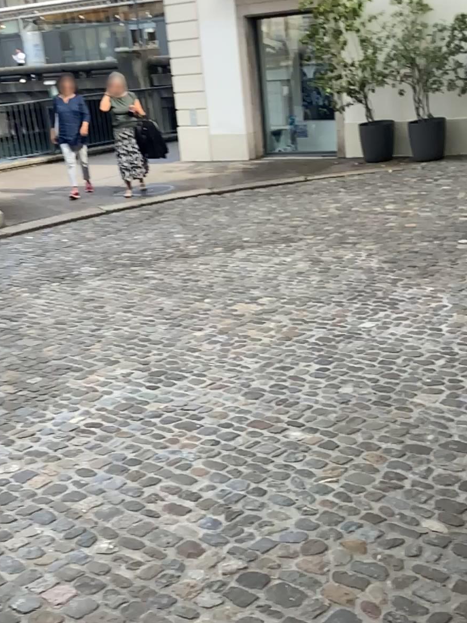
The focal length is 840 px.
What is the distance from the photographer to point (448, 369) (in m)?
4.24

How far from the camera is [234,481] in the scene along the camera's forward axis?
3325mm

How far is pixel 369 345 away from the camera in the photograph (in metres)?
4.75

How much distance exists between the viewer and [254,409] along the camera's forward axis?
13.2ft

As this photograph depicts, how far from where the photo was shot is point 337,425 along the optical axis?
3726mm

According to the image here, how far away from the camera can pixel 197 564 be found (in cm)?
276

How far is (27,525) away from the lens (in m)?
3.19

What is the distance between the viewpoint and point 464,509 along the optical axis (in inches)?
113

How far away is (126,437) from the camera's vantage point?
3.90 metres
